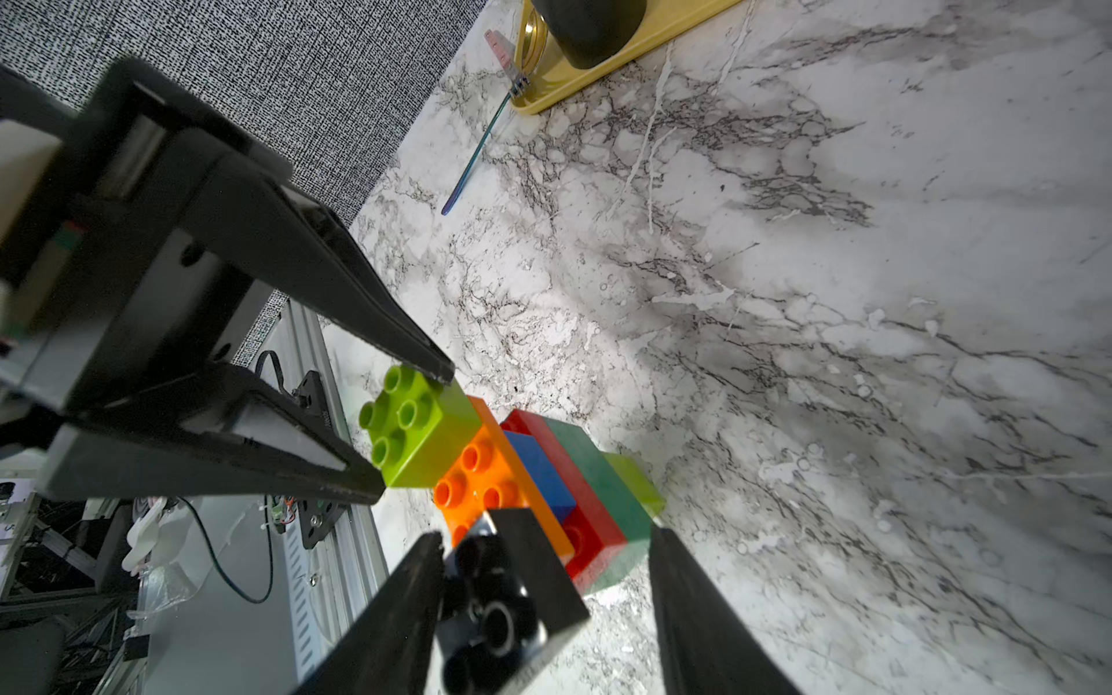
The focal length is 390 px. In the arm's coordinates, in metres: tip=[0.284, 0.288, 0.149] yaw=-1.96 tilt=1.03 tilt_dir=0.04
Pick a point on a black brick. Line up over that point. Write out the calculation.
Black brick: at (511, 601)
Going straight down, the gripper lands at: (545, 558)
Gap right in the image ≈ -0.003 m
Gap up in the image ≈ -0.008 m
Image right, in the arm's axes = (cos(yaw), sin(yaw)) = (cos(-1.96), sin(-1.96)) = (-0.379, -0.925)
Image up, in the arm's axes = (-sin(yaw), cos(yaw)) = (0.925, -0.379)
Move = gap right × image right + gap up × image up = -0.003 × (-0.379, -0.925) + (-0.008) × (0.925, -0.379) = (-0.006, 0.006) m
Target = tip + move = (0.284, 0.288) + (-0.006, 0.006) = (0.278, 0.294) m
Length of the move = √((-0.006)² + 0.006²) = 0.008 m
Lined up before the move (within 0.02 m)? 0.008 < 0.02, so yes
